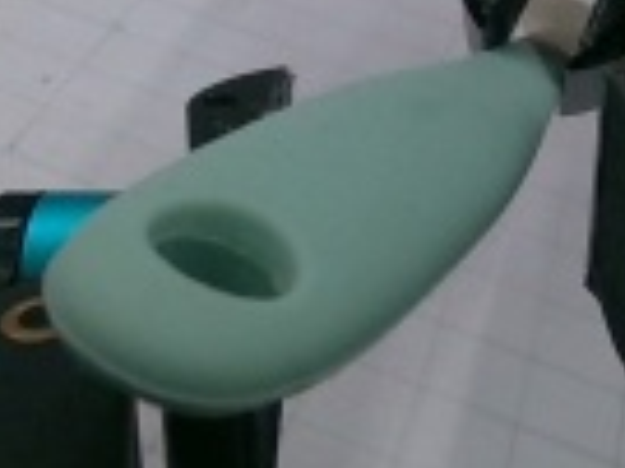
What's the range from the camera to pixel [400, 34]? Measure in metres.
0.320 metres
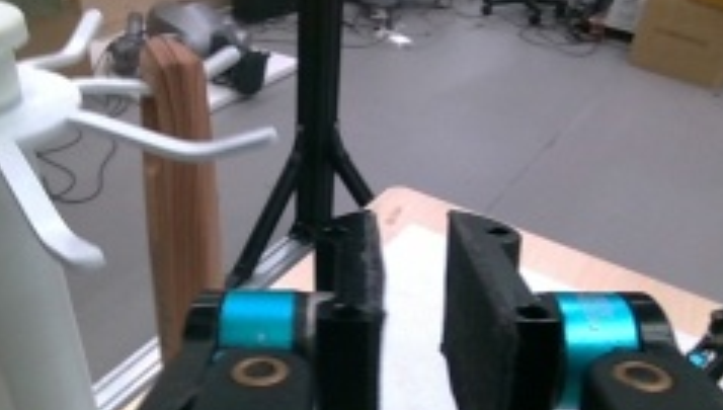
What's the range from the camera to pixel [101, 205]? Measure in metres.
1.942 metres
